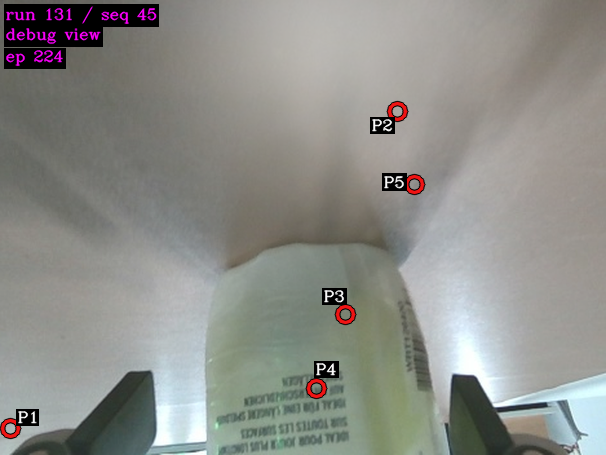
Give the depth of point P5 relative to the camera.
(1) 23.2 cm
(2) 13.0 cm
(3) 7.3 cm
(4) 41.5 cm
2
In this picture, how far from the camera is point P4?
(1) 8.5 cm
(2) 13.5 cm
2
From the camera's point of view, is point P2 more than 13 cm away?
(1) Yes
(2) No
2
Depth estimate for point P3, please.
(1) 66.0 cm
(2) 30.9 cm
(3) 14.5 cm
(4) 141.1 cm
3
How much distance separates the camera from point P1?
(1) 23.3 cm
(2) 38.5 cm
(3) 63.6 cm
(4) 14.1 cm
3
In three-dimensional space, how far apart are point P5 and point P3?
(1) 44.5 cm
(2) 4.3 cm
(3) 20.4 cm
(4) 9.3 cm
2
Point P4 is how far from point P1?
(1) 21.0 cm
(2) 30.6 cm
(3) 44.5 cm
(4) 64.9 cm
4
